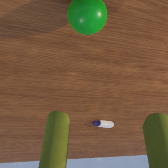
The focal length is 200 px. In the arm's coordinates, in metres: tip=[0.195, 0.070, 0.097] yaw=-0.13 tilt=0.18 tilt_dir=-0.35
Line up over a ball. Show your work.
Ball: pixel (87, 14)
Spot straight below the gripper: (80, 9)
Offset right in the image ~ 0.005 m
Offset up in the image ~ -0.003 m
Image right, in the arm's axes = (cos(yaw), sin(yaw)) = (cos(-0.13), sin(-0.13)) = (0.992, -0.130)
Image up, in the arm's axes = (-sin(yaw), cos(yaw)) = (0.130, 0.992)
Move = offset right * image right + offset up * image up = 0.005 * (0.992, -0.130) + (-0.003) * (0.130, 0.992) = (0.005, -0.004) m
New position = tip + move = (0.195, 0.070) + (0.005, -0.004) = (0.200, 0.066) m
Length of the move = sqrt(0.005**2 + (-0.004)**2) = 0.006 m
Lined up before the move (within 0.02 m)? 0.006 < 0.02, so yes
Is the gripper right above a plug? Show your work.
Plug: pixel (103, 123)
Spot straight below the gripper: (80, 9)
Offset right in the image ~ 0.045 m
Offset up in the image ~ -0.326 m
Image right, in the arm's axes = (cos(yaw), sin(yaw)) = (cos(-0.13), sin(-0.13)) = (0.992, -0.130)
Image up, in the arm's axes = (-sin(yaw), cos(yaw)) = (0.130, 0.992)
Move = offset right * image right + offset up * image up = 0.045 * (0.992, -0.130) + (-0.326) * (0.130, 0.992) = (0.002, -0.329) m
New position = tip + move = (0.195, 0.070) + (0.002, -0.329) = (0.197, -0.259) m
Length of the move = sqrt(0.002**2 + (-0.329)**2) = 0.329 m
Lined up (within 0.02 m)? 0.329 >= 0.02, so no
